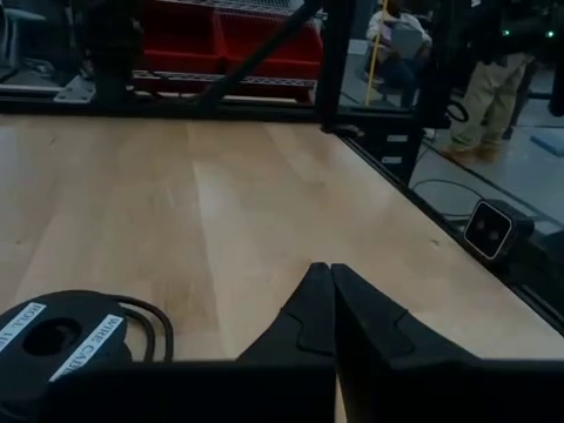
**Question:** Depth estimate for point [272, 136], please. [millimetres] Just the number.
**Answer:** 624

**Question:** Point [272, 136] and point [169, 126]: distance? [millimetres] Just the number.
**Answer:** 163

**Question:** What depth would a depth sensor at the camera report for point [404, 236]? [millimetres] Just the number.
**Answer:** 386

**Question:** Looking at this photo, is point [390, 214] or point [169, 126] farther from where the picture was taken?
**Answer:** point [169, 126]

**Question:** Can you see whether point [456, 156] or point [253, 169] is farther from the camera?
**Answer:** point [456, 156]

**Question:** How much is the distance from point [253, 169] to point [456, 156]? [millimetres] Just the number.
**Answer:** 3111

